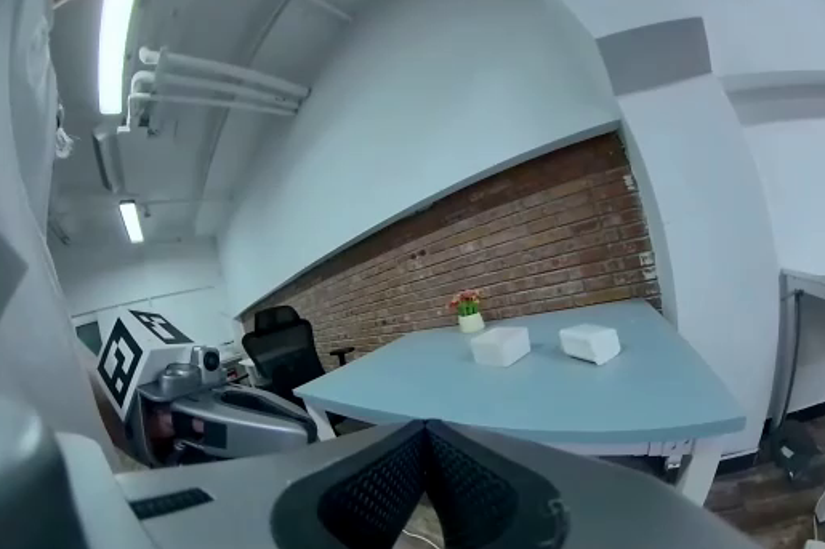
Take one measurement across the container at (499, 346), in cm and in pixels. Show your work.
True span ≈ 16.1 cm
Edges: (470, 347), (529, 347)
Span in pixels = 529 - 470 = 59 px
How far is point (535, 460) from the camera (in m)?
0.069
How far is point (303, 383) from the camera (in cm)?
157.2
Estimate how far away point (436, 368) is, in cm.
71.4
